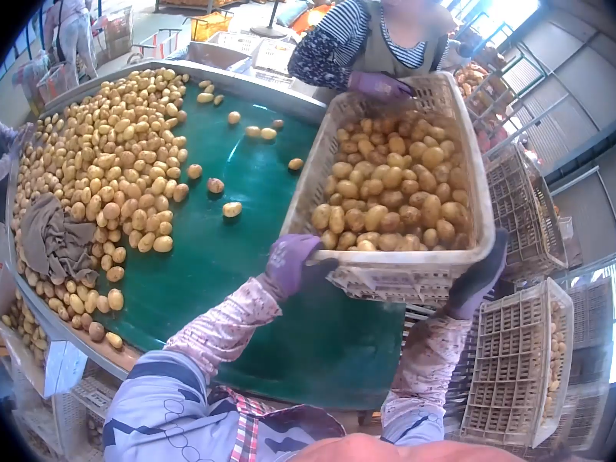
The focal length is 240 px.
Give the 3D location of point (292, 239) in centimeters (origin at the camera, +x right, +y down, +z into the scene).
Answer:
(-2.5, 1.4, 37.0)

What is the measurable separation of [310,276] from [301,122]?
515 mm

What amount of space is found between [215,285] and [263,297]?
24.4cm

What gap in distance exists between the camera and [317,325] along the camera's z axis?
0.537m

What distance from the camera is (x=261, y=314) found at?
35.2 centimetres

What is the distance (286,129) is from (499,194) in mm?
878

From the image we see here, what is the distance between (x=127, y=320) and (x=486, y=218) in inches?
28.73

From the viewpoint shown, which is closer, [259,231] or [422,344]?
[422,344]

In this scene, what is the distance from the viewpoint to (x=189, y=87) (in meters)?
0.719

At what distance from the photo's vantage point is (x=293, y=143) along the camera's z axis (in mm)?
734

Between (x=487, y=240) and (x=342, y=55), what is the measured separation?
59.5 cm

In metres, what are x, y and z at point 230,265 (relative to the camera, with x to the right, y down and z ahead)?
(-0.192, 0.085, 0.559)

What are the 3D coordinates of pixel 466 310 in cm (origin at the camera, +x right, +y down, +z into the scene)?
(21.1, 10.7, 25.1)

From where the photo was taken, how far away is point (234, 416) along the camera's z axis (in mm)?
196

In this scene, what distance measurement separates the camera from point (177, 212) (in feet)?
1.858

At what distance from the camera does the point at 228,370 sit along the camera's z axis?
446 mm

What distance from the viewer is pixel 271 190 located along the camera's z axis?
680 mm

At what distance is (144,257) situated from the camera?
0.489 m

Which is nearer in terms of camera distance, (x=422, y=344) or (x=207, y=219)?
(x=422, y=344)

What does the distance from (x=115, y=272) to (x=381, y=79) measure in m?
0.869
